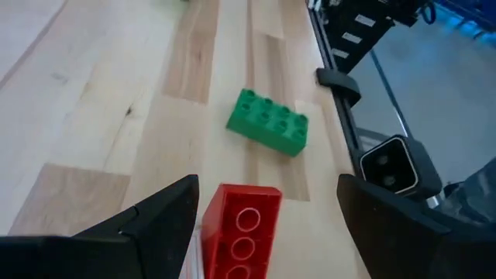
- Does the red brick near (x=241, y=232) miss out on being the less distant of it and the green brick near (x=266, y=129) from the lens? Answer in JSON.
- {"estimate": "no"}
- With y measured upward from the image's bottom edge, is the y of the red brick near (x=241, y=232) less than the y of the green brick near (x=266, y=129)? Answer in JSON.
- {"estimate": "yes"}
